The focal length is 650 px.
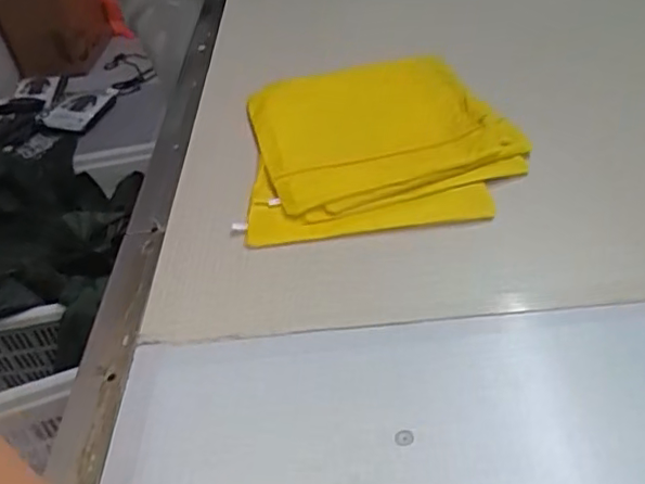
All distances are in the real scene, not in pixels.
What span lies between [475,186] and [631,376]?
0.934ft

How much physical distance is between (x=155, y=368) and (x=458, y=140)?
44.2 cm

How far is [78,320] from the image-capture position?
1246 mm

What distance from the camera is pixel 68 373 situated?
1105 mm

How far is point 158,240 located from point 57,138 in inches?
70.38

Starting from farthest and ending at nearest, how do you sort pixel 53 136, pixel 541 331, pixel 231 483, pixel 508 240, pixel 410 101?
1. pixel 53 136
2. pixel 410 101
3. pixel 508 240
4. pixel 541 331
5. pixel 231 483

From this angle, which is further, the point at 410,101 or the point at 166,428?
the point at 410,101

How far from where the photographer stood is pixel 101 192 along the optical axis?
167.1cm

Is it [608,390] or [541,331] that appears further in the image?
[541,331]

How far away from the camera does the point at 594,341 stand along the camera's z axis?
55.0 cm

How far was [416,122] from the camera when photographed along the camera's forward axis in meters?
0.817

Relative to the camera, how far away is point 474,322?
1.932ft

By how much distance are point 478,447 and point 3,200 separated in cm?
136.1

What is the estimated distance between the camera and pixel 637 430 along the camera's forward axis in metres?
0.483

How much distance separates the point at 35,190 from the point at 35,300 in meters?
0.357

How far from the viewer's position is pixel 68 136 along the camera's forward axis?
2290 mm

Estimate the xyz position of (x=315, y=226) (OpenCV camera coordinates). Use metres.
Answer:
(-0.007, -0.017, 0.702)

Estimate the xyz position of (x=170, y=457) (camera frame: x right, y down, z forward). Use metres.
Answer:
(-0.118, 0.168, 0.508)

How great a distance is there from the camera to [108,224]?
1.309 meters

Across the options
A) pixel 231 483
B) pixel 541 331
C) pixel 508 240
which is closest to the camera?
pixel 231 483

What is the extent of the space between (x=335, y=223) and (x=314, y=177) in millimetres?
91

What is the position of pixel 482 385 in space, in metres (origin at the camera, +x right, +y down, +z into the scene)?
(0.132, 0.118, 0.526)

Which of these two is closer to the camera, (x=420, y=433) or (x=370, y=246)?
(x=420, y=433)
